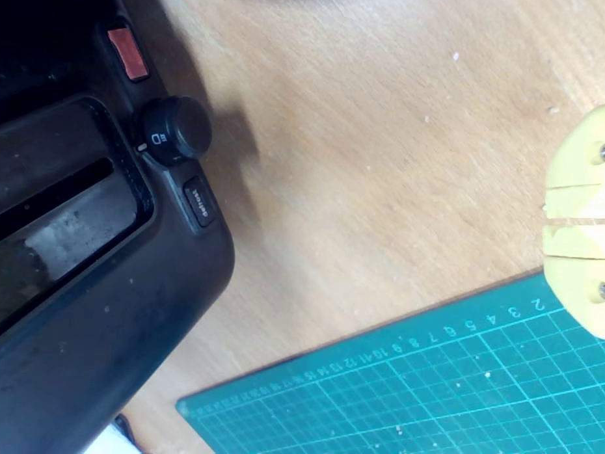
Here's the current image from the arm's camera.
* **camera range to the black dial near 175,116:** 10 inches.
